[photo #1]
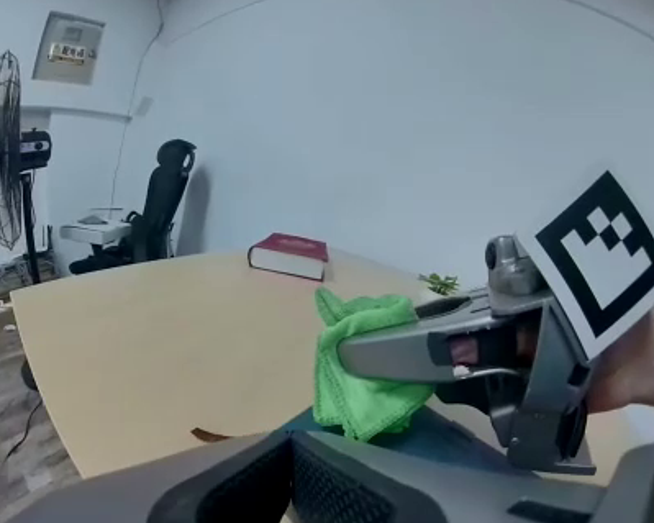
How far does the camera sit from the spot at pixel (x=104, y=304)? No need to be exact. 25 cm.
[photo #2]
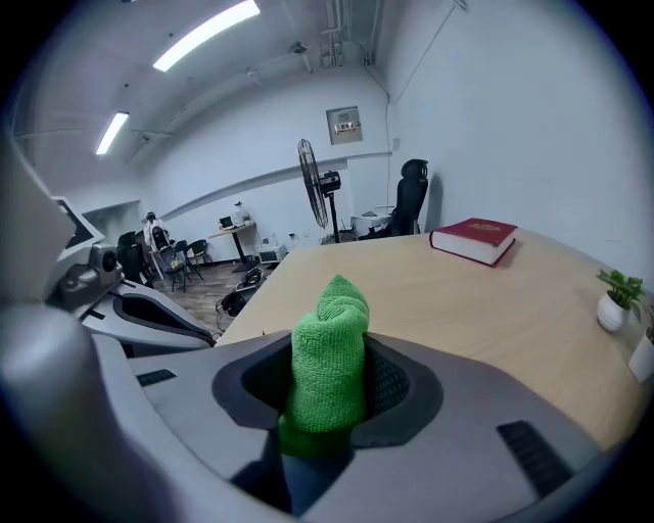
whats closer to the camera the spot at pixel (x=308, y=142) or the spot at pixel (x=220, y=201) The spot at pixel (x=308, y=142).
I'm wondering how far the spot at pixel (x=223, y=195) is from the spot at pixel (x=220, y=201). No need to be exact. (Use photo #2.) 16 cm.
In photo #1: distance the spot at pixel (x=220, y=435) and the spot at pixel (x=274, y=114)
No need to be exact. 142 cm.
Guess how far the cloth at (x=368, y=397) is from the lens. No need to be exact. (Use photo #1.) 15 cm.
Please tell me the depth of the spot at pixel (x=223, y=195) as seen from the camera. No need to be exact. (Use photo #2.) 244 cm.
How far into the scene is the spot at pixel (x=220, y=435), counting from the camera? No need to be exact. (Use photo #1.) 14 cm.
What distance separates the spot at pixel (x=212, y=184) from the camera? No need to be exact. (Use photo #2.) 232 cm.
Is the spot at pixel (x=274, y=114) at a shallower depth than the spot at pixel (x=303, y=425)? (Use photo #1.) Nope.
